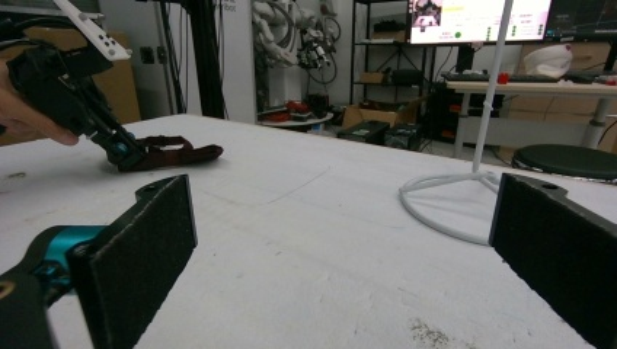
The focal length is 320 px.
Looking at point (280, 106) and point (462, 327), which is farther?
point (280, 106)

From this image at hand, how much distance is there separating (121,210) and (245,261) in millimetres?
148

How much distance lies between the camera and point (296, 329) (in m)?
0.163

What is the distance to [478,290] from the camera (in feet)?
0.615

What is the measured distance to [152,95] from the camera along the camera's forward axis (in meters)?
2.306

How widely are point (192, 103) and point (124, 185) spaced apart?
174.6cm

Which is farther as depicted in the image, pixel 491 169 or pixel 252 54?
pixel 252 54

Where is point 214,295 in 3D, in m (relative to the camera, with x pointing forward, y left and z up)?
(0.186, 0.055, -0.072)

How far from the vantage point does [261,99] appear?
3210mm

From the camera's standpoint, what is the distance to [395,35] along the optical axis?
2987 millimetres

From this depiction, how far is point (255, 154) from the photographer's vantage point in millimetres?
433

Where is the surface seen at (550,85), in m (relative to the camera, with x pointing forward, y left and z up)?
(1.221, -0.944, 0.347)

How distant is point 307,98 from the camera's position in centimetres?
361.6

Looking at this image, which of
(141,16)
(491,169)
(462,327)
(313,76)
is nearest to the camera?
(462,327)

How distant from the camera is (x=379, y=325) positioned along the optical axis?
165 millimetres

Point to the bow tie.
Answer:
(175,154)

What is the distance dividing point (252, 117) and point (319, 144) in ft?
8.103

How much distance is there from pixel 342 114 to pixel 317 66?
576 millimetres
